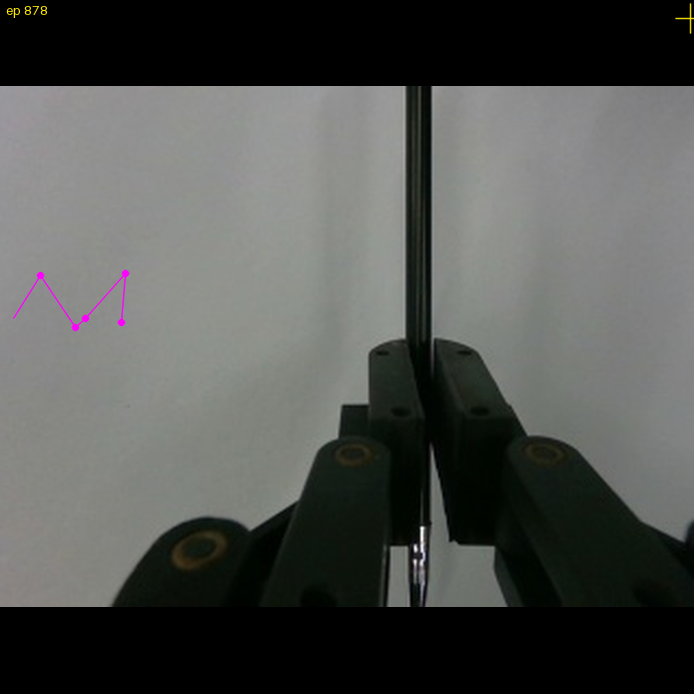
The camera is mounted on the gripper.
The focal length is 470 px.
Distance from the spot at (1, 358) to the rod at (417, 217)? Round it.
The distance is about 12 cm.

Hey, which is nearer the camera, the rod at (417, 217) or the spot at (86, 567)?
The closer one is the rod at (417, 217).

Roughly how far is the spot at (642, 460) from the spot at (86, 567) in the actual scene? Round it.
It comes to 16 cm.

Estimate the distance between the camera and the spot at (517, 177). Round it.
Somewhere near 14 cm.

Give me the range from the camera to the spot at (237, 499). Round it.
I'd say 14 cm.

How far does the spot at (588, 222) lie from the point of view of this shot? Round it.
The depth is 14 cm.

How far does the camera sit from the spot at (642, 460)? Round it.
It's roughly 13 cm from the lens.

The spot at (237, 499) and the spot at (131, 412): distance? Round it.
Straight line: 4 cm.

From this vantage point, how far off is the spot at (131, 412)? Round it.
14 cm, roughly.

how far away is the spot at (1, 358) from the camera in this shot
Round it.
I'd estimate 14 cm.

